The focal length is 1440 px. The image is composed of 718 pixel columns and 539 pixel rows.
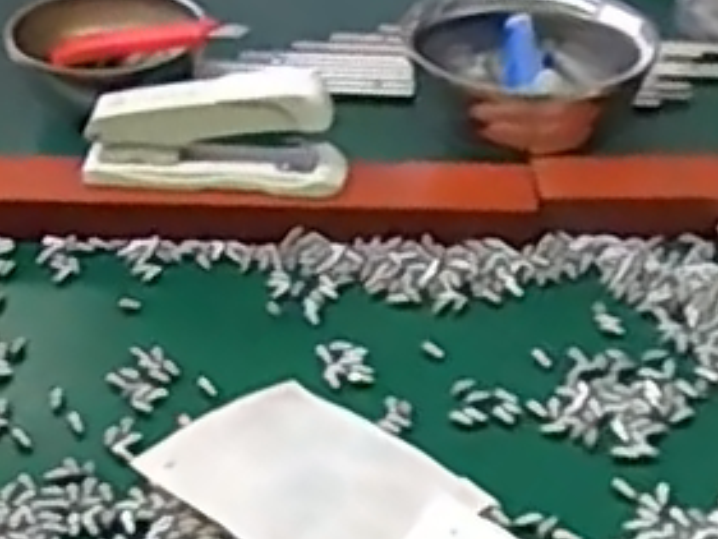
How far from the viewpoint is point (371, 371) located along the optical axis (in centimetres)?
61.8

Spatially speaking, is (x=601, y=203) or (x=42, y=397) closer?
(x=42, y=397)

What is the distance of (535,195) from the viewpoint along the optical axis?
27.44 inches

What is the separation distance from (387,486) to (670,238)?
229mm

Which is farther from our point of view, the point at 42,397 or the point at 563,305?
the point at 563,305

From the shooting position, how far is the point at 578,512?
0.551 meters

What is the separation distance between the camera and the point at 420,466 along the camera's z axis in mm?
563

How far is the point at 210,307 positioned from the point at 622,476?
0.656ft

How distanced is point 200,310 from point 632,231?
21.1 cm

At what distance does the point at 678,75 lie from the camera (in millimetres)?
838

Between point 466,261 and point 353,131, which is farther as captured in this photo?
point 353,131

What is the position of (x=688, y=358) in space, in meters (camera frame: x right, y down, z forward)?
(0.139, 0.038, 0.631)

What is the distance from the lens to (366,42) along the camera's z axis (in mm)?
868

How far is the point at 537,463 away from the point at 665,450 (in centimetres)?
5.0

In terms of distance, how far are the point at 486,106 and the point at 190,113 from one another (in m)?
0.146

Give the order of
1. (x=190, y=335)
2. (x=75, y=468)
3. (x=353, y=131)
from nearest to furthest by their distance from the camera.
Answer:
(x=75, y=468)
(x=190, y=335)
(x=353, y=131)

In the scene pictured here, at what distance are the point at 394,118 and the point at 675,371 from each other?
0.232 metres

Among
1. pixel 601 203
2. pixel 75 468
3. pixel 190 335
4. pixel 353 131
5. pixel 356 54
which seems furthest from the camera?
pixel 356 54

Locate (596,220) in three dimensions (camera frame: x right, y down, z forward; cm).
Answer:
(11.2, -2.3, 70.3)

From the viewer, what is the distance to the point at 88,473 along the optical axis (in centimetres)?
54.9

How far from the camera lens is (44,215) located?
2.258 ft

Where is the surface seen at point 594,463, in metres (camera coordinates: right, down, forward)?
(0.091, 0.076, 0.575)

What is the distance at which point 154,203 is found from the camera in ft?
2.237
